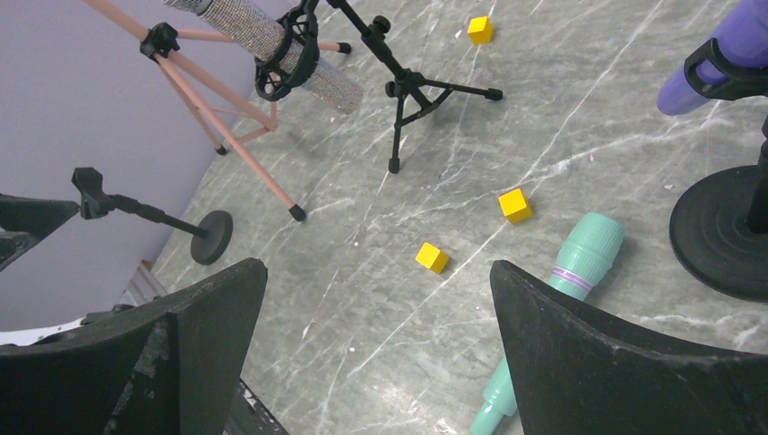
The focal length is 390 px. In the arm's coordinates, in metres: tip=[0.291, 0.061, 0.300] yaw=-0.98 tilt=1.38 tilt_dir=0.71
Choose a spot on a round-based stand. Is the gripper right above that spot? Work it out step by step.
Round-based stand: pixel (721, 251)
Where the gripper would land: (554, 354)
Gap right in the image ≈ 0.147 m
Gap up in the image ≈ 0.066 m
Image right, in the arm's axes = (cos(yaw), sin(yaw)) = (cos(-0.98), sin(-0.98)) = (0.557, -0.830)
Image up, in the arm's axes = (-sin(yaw), cos(yaw)) = (0.830, 0.557)
Move = gap right · image right + gap up · image up = 0.147 · (0.557, -0.830) + 0.066 · (0.830, 0.557) = (0.137, -0.085) m
New position = tip + move = (0.291, 0.061) + (0.137, -0.085) = (0.428, -0.024) m
Distance to move = √(0.137² + (-0.085)²) = 0.161 m
Lined up (within 0.02 m)? 0.161 ≥ 0.02, so no
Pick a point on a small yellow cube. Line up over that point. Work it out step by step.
Small yellow cube: pixel (515, 207)
Where the gripper would land: (554, 354)
Gap right in the image ≈ -0.007 m
Gap up in the image ≈ 0.147 m
Image right, in the arm's axes = (cos(yaw), sin(yaw)) = (cos(-0.98), sin(-0.98)) = (0.557, -0.830)
Image up, in the arm's axes = (-sin(yaw), cos(yaw)) = (0.830, 0.557)
Move = gap right · image right + gap up · image up = -0.007 · (0.557, -0.830) + 0.147 · (0.830, 0.557) = (0.118, 0.088) m
New position = tip + move = (0.291, 0.061) + (0.118, 0.088) = (0.409, 0.149) m
Distance to move = √(0.118² + 0.088²) = 0.147 m
Lined up before moving (within 0.02 m)? 0.147 ≥ 0.02, so no
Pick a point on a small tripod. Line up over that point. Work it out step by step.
Small tripod: pixel (401, 88)
Where the gripper would land: (554, 354)
Gap right in the image ≈ -0.111 m
Gap up in the image ≈ 0.324 m
Image right, in the arm's axes = (cos(yaw), sin(yaw)) = (cos(-0.98), sin(-0.98)) = (0.557, -0.830)
Image up, in the arm's axes = (-sin(yaw), cos(yaw)) = (0.830, 0.557)
Move = gap right · image right + gap up · image up = -0.111 · (0.557, -0.830) + 0.324 · (0.830, 0.557) = (0.207, 0.273) m
New position = tip + move = (0.291, 0.061) + (0.207, 0.273) = (0.498, 0.334) m
Distance to move = √(0.207² + 0.273²) = 0.343 m
Lined up before moving (within 0.02 m)? 0.343 ≥ 0.02, so no
